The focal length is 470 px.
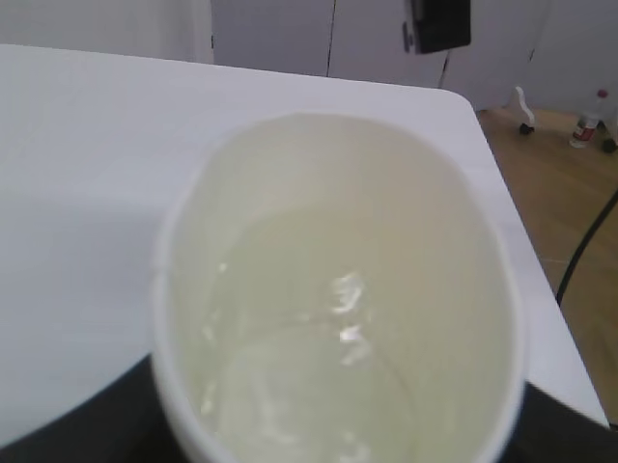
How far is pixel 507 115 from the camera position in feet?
6.01

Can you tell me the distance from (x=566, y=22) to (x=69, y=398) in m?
1.84

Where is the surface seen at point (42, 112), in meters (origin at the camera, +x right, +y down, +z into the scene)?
(-0.219, -0.085, 0.393)

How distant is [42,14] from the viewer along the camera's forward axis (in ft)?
2.38

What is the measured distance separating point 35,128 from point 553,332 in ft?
1.27

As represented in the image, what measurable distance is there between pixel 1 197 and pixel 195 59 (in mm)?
1188

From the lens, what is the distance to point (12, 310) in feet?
0.80

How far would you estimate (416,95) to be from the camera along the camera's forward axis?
48.3 centimetres

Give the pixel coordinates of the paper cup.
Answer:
(338, 242)

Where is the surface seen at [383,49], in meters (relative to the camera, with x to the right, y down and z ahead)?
(0.231, -0.514, 1.473)

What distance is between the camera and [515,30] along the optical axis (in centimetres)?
158.2

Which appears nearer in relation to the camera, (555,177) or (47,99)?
(47,99)

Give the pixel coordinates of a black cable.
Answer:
[584, 241]

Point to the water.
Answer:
(319,385)

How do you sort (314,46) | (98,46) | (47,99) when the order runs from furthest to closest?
(314,46)
(98,46)
(47,99)

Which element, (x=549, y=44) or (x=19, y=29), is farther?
(x=549, y=44)

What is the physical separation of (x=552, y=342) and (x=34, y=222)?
0.31m

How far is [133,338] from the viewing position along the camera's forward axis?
23.8 centimetres

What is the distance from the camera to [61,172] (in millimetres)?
335

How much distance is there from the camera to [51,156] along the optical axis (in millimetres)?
348
